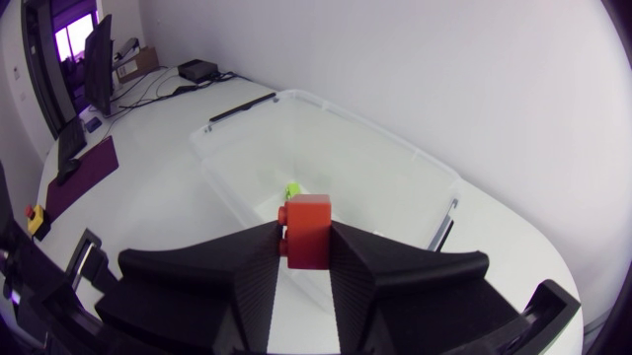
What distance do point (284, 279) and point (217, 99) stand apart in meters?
0.635

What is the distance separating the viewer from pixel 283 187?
1.395 feet

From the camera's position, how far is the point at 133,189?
40.4 cm

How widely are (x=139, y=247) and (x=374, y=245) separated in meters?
0.424

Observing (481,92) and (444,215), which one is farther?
(481,92)

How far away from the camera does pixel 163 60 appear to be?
1469 millimetres

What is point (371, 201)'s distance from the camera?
0.308m

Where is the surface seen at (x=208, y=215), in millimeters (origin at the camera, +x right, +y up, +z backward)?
(-177, -89, -371)

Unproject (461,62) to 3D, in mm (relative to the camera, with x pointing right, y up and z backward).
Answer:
(306, 206, -332)

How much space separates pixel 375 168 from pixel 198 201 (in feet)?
1.062

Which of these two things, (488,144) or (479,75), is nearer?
(479,75)

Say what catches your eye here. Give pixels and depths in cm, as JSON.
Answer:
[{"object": "container", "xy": [326, 109], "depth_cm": 30.9}, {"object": "red brick", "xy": [308, 232], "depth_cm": 9.7}, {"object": "green brick", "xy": [291, 187], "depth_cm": 37.9}]

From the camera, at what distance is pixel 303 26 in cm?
53.3

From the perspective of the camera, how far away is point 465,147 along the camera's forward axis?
1.384 feet

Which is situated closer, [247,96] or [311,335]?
[311,335]

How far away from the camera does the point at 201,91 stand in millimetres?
768

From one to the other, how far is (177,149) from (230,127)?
1.051 ft

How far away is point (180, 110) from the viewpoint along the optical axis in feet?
2.162
